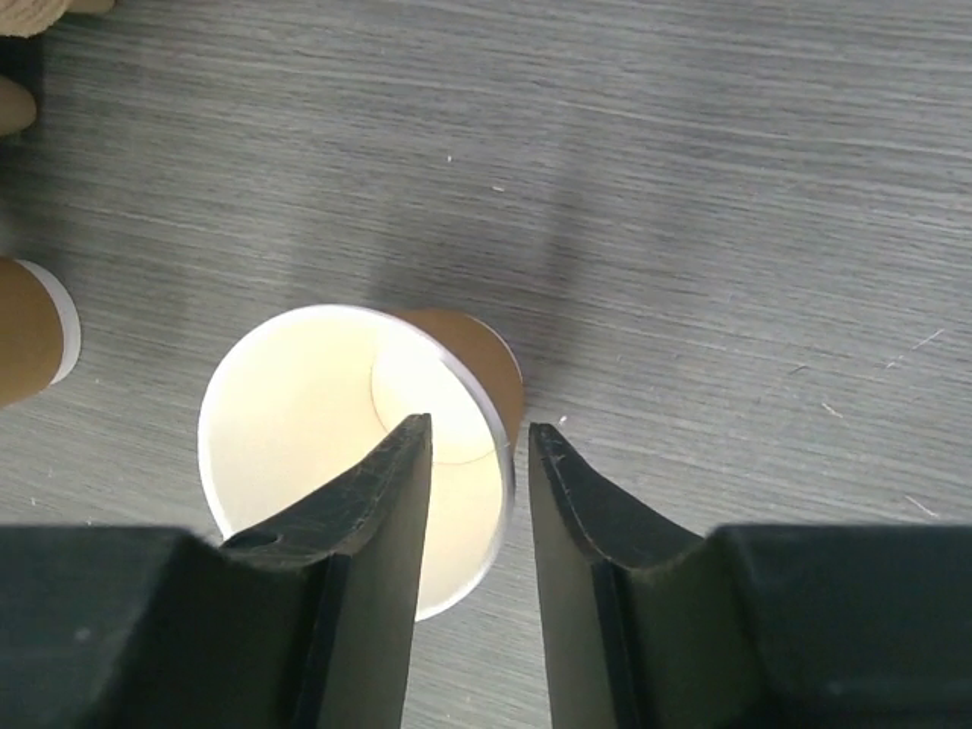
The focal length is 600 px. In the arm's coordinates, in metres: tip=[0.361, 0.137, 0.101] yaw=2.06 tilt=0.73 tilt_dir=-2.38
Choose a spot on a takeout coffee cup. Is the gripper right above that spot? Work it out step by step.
Takeout coffee cup: pixel (322, 380)
Where the gripper would land: (509, 397)
Gap right in the picture ≈ -0.061 m
Gap up in the picture ≈ 0.005 m
Picture right, in the arm's axes = (cos(yaw), sin(yaw)) = (cos(2.06), sin(2.06)) = (-0.470, 0.883)
Picture up, in the arm's axes = (-sin(yaw), cos(yaw)) = (-0.883, -0.470)
Move = gap right × picture right + gap up × picture up = -0.061 × (-0.470, 0.883) + 0.005 × (-0.883, -0.470) = (0.024, -0.056) m
Target = tip + move = (0.361, 0.137) + (0.024, -0.056) = (0.385, 0.081) m
Distance to move = √(0.024² + (-0.056)²) = 0.061 m
Lined up (within 0.02 m)? 0.061 ≥ 0.02, so no
